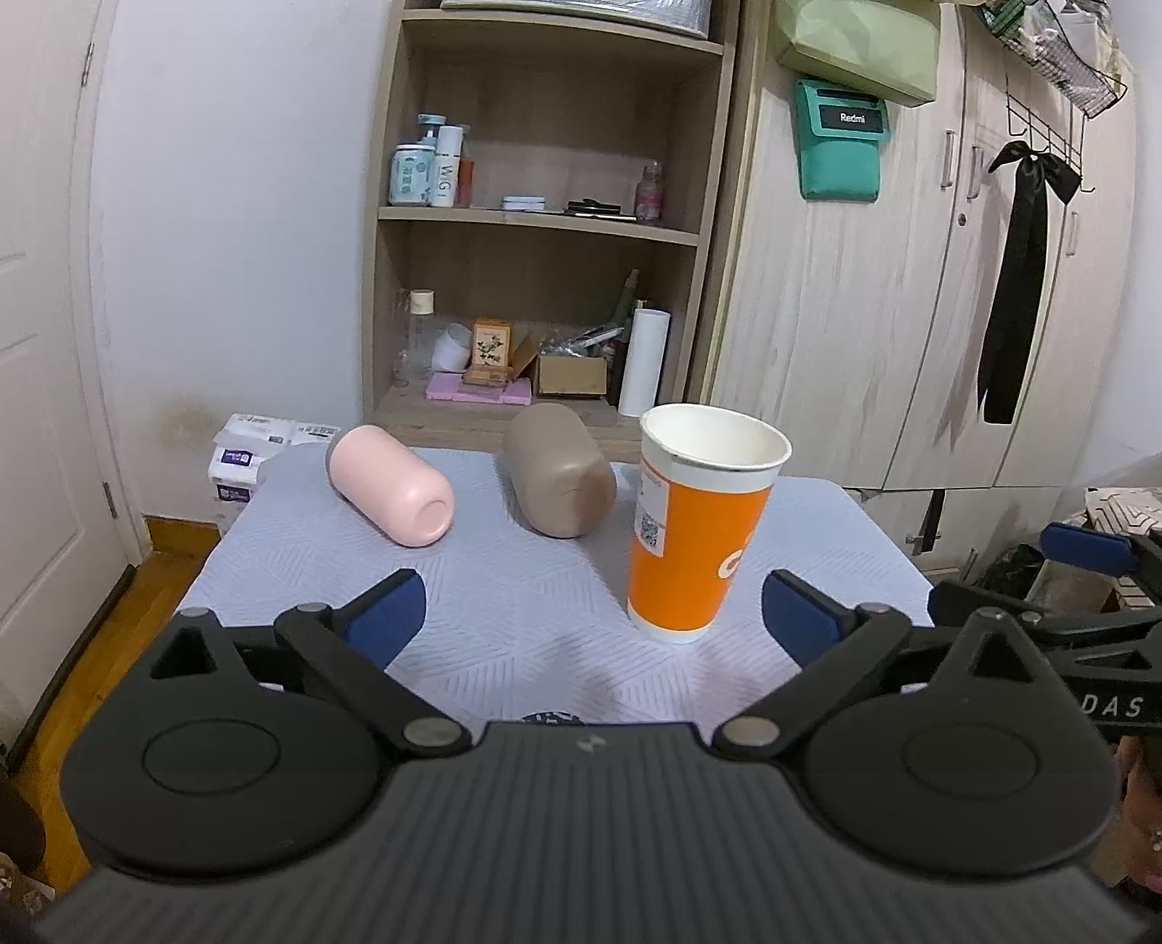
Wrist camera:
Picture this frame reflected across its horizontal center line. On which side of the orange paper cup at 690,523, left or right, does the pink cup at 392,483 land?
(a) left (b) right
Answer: (a)
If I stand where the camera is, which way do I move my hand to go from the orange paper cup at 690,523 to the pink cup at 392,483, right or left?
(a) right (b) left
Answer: (b)
